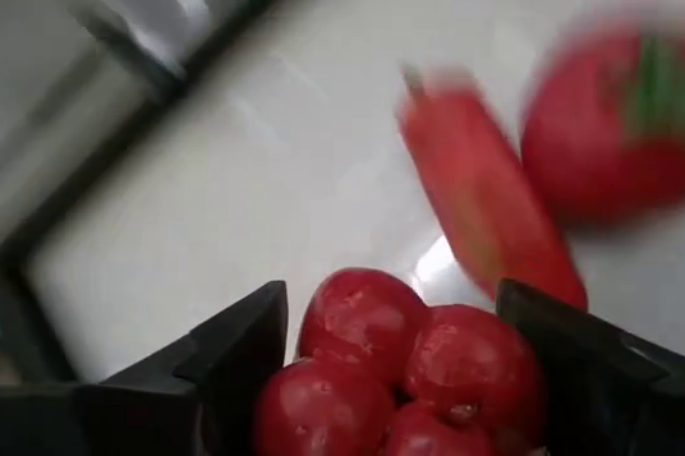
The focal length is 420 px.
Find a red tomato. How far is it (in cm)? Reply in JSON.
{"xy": [323, 405], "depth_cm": 6.3}
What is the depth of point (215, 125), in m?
0.242
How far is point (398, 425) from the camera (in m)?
0.064
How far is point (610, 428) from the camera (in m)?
0.066
